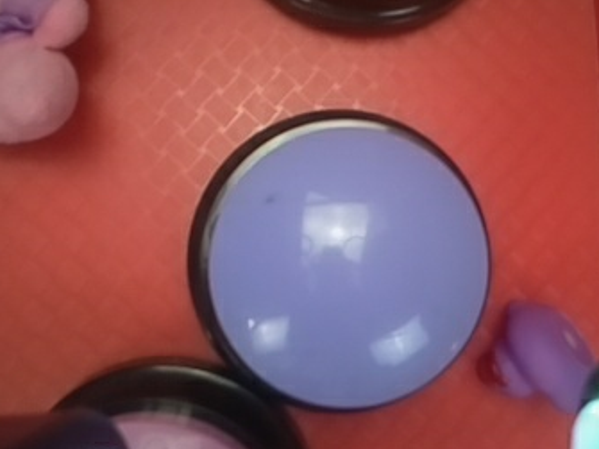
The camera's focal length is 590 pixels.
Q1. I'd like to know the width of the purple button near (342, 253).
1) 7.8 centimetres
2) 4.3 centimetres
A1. 1) 7.8 centimetres

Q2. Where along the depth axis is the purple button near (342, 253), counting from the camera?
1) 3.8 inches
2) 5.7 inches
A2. 2) 5.7 inches

